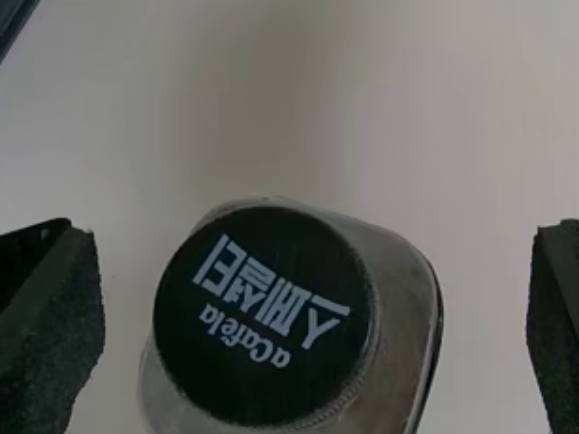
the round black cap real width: 0.04 metres
